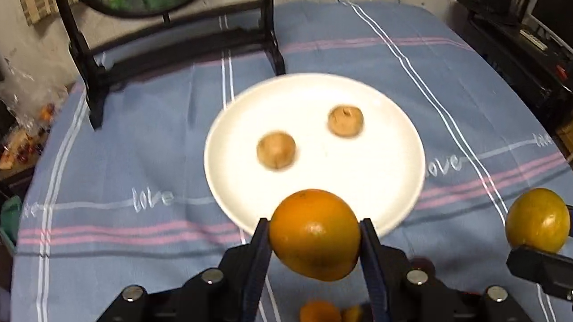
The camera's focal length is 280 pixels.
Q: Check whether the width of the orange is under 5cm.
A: Yep
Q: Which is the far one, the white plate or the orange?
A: The white plate
